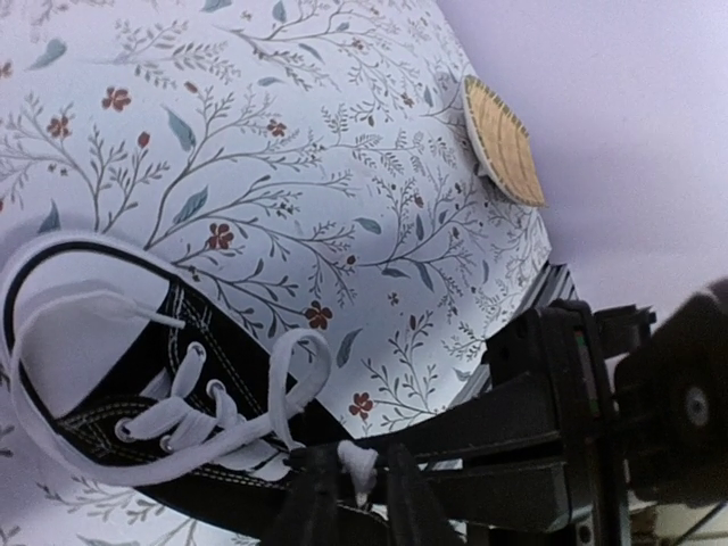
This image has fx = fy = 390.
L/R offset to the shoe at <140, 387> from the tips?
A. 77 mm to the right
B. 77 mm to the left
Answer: B
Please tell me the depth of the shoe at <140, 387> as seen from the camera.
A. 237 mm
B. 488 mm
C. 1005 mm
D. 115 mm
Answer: D
